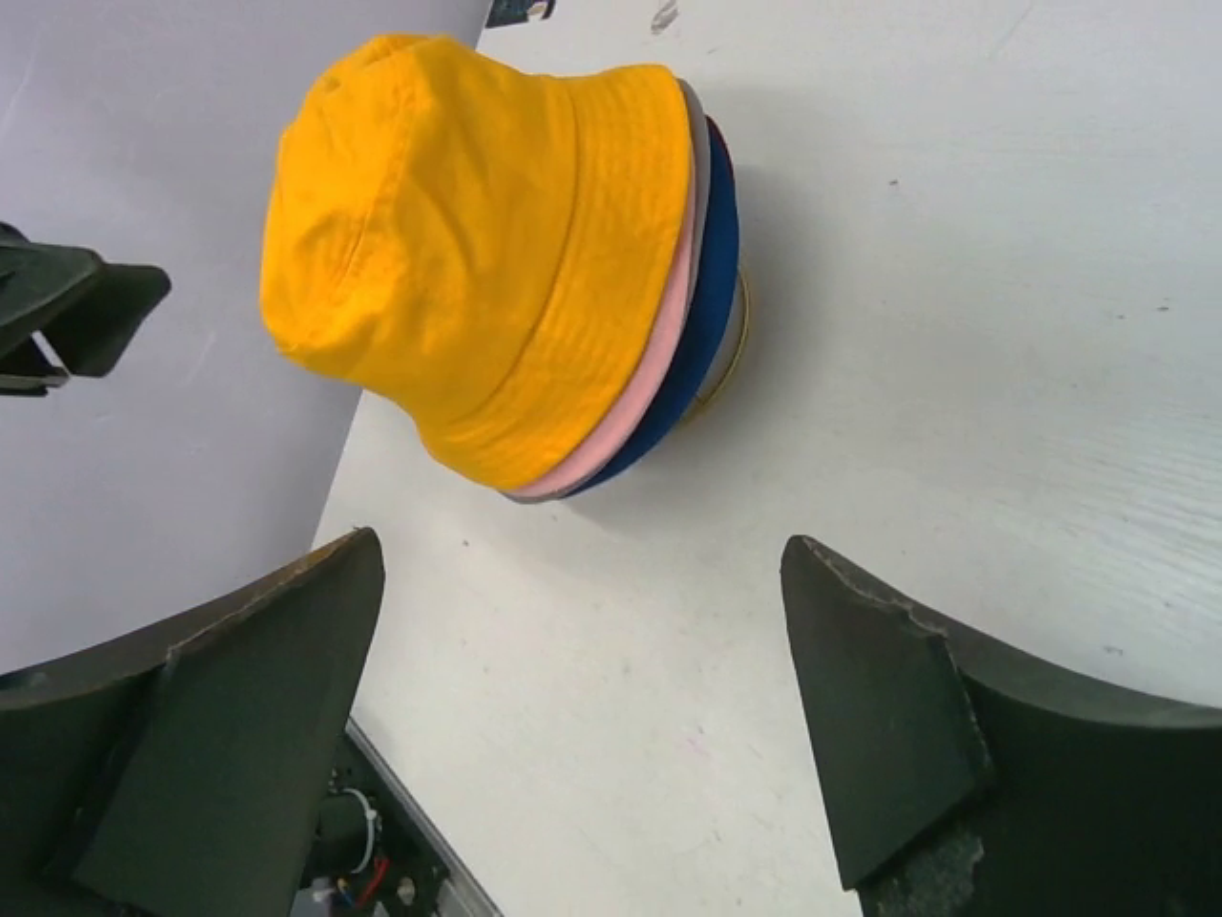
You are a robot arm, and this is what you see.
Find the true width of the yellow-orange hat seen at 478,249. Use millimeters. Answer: 178 mm
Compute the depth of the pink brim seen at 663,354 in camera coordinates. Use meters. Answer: 0.34 m
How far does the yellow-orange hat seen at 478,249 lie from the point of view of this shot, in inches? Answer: 12 in
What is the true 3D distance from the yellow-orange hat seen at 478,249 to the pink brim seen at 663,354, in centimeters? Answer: 9 cm
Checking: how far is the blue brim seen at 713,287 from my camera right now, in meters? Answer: 0.35 m
